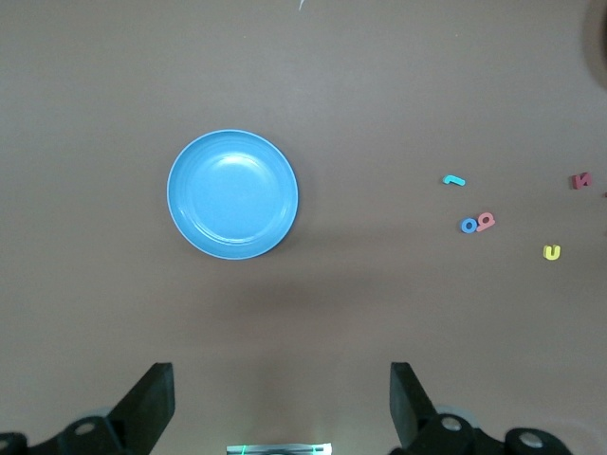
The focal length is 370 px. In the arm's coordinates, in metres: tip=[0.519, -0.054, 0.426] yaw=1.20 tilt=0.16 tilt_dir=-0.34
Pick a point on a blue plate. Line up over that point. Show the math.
Blue plate: at (232, 185)
Going straight down, the gripper lands at: (298, 207)
Error right in the picture ≈ -0.101 m
Error up in the picture ≈ 0.034 m
Picture right, in the arm's axes = (cos(yaw), sin(yaw)) = (cos(1.20), sin(1.20)) = (0.362, 0.932)
Picture up, in the arm's axes = (-sin(yaw), cos(yaw)) = (-0.932, 0.362)
Move = error right × picture right + error up × picture up = -0.101 × (0.362, 0.932) + 0.034 × (-0.932, 0.362) = (-0.068, -0.082) m
New position = tip + move = (0.519, -0.054) + (-0.068, -0.082) = (0.451, -0.136) m
Length of the move = √((-0.068)² + (-0.082)²) = 0.107 m
Lined up to begin with (within 0.02 m)? 0.107 ≥ 0.02, so no
